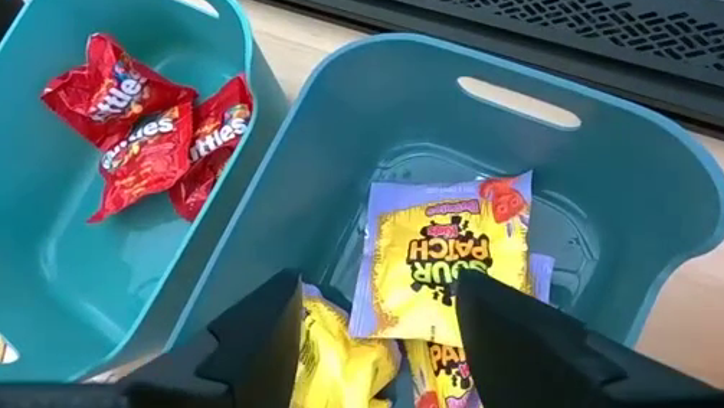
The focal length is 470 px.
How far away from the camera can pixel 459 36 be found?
0.235m

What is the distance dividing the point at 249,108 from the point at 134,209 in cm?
9.9

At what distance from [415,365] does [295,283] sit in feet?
0.434

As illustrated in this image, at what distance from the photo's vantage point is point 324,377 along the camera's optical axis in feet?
0.653

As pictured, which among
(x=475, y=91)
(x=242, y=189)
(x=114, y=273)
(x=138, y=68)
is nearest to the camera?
(x=475, y=91)

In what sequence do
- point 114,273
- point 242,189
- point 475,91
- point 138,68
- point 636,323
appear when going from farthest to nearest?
point 114,273, point 138,68, point 242,189, point 475,91, point 636,323

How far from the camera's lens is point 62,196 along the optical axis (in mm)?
288

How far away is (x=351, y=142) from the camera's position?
0.213 meters

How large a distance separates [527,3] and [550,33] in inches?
0.90

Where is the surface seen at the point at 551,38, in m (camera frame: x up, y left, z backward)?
(0.079, -0.090, -0.225)

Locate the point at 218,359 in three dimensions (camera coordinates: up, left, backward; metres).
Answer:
(-0.021, 0.019, -0.061)

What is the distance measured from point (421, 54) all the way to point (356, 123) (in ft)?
0.153

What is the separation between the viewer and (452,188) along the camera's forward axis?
0.215 metres

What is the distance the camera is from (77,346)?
24.5 centimetres

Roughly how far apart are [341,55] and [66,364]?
0.673 ft

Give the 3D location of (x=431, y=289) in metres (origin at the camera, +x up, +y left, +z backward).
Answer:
(-0.035, -0.028, -0.193)

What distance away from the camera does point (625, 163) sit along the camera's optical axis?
0.548 feet

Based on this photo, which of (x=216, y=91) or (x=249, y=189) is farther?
(x=216, y=91)

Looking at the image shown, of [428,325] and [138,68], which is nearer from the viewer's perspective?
[428,325]

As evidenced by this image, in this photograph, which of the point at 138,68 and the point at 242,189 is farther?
the point at 138,68

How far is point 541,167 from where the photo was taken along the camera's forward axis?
205 millimetres

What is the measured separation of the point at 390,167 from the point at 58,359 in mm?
196

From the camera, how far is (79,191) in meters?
0.292
